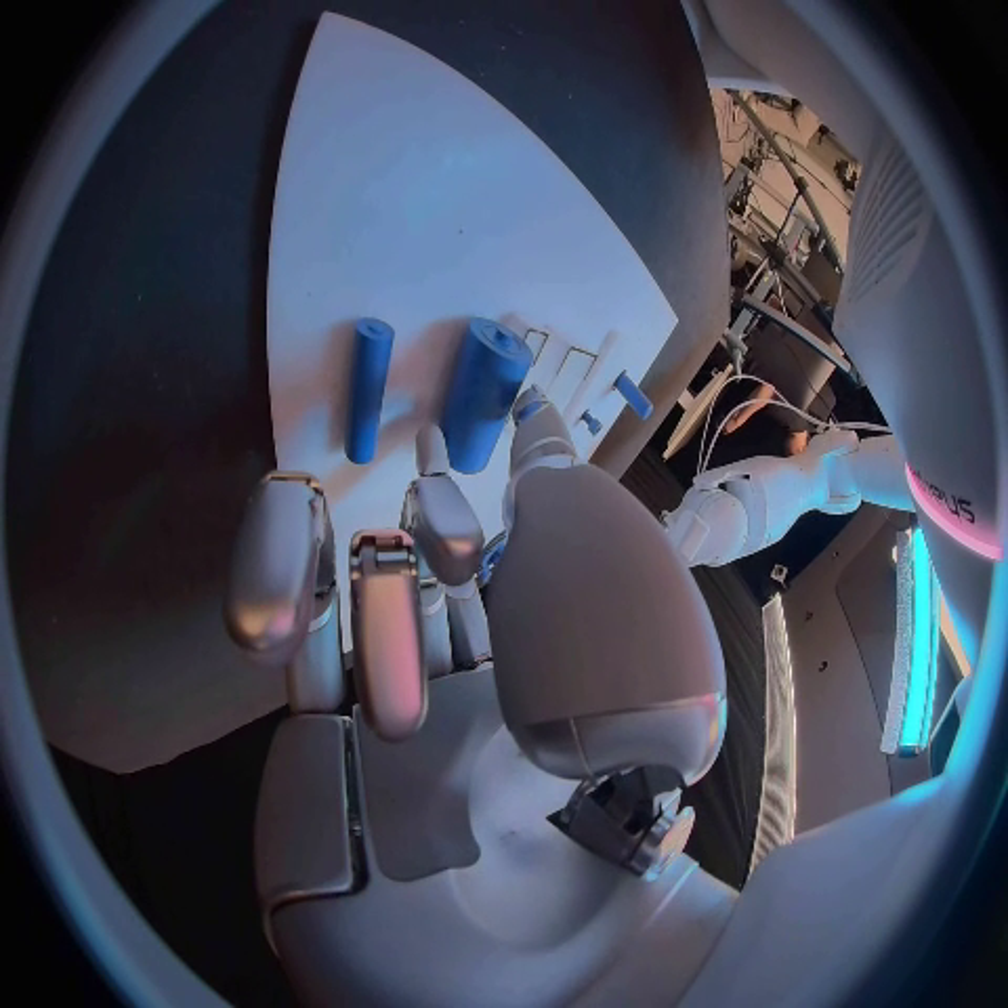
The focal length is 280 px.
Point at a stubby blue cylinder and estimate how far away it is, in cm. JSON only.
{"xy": [372, 337], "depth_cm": 8.6}
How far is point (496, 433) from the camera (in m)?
0.140
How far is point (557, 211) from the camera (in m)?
0.106
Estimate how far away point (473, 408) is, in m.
0.127
